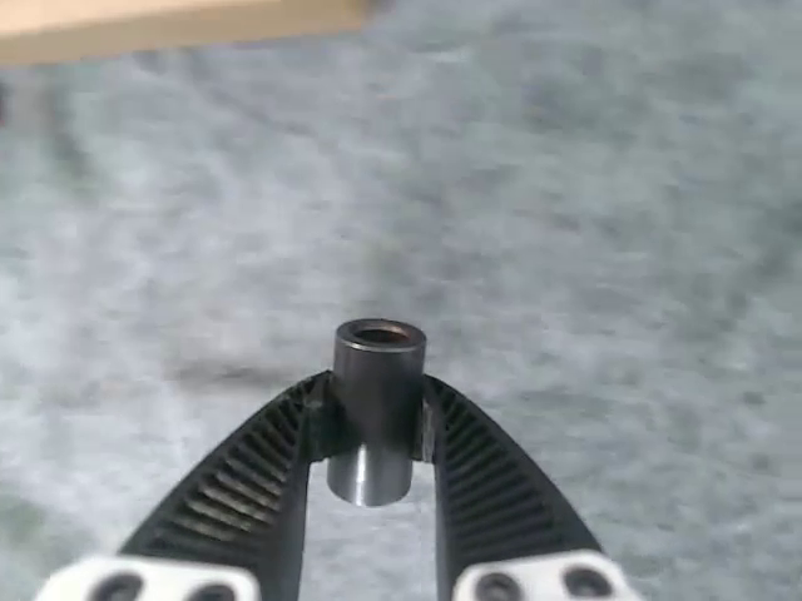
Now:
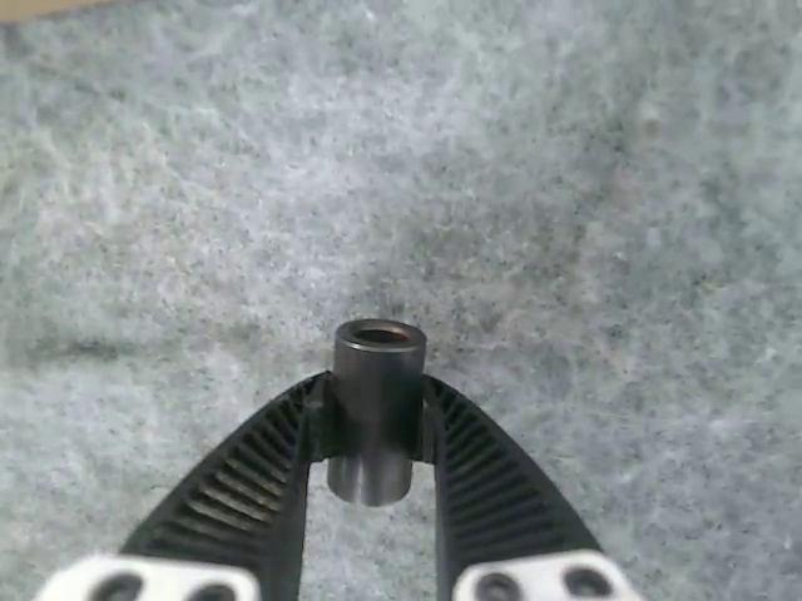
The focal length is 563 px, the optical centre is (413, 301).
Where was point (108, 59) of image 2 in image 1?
[281, 89]
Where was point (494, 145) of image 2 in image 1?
[667, 209]
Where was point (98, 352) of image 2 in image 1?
[245, 373]
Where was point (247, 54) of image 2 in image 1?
[427, 97]
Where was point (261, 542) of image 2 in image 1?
on the gripper
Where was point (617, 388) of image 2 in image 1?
[749, 448]
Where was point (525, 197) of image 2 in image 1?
[690, 262]
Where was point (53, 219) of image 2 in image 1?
[211, 244]
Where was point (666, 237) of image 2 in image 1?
out of view
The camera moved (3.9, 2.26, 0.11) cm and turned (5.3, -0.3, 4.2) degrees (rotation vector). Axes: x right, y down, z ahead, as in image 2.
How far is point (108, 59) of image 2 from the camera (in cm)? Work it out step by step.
In image 1: (281, 89)
Lens distortion: small
Corrected for the turn = (281, 89) rotated by (-5.3, 0.3, -4.2) degrees = (275, 156)
Shift in x = 275 - 108 = 167 px
Pixels from centre = 275 - 413 = -138 px
Depth = (focal length · move right - pixels from centre · move ahead) / shift = (563 · 3.9 - (-138) · 0.11) / 167 = (2195.7 - (-15.18)) / 167 = 2210.88 / 167 = 13.2 cm
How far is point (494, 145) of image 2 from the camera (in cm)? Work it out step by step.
In image 1: (667, 209)
Lens distortion: small
Corrected for the turn = (667, 209) rotated by (-5.3, 0.3, -4.2) degrees = (662, 243)
Shift in x = 662 - 494 = 168 px
Pixels from centre = 662 - 413 = 249 px
Depth = (focal length · move right - pixels from centre · move ahead) / shift = (563 · 3.9 - 249 · 0.11) / 168 = (2195.7 - 27.39) / 168 = 2168.31 / 168 = 12.9 cm
